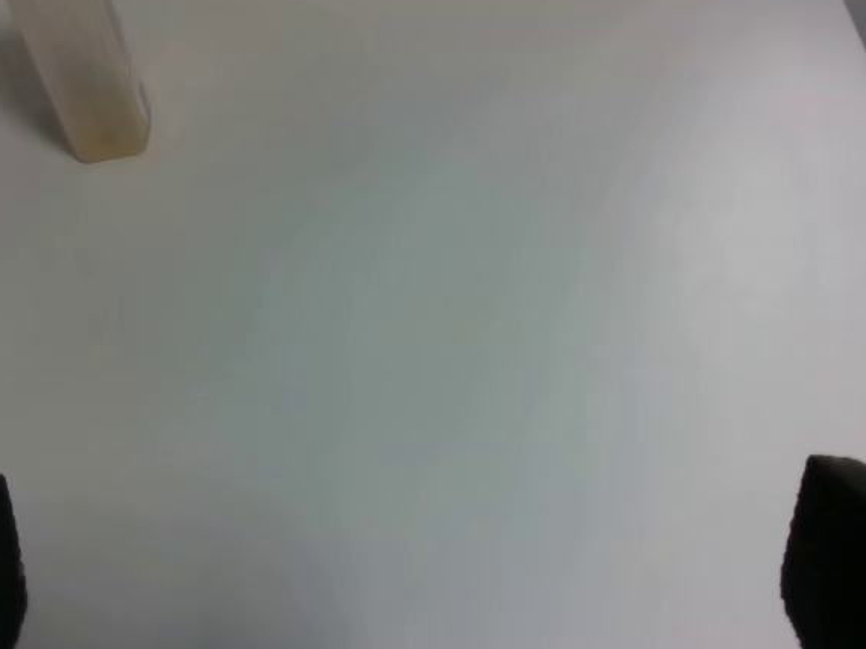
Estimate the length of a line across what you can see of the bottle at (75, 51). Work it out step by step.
True span ≈ 4.1 cm
Endpoints: (36, 66), (122, 33)
Apparent span = sqrt((122 - 36)^2 + (66 - 33)^2) = 92 px
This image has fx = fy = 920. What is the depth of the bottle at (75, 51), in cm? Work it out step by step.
Distance from the camera = focal length * true span / apparent span = 920 * 4.1 / 92 = 41.0 cm
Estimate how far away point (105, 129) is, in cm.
44.9
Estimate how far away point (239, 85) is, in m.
0.512
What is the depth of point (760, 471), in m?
0.388
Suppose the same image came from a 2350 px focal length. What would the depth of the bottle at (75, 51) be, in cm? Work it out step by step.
Distance from the camera = focal length * true span / apparent span = 2350 * 4.1 / 92 = 104.7 cm
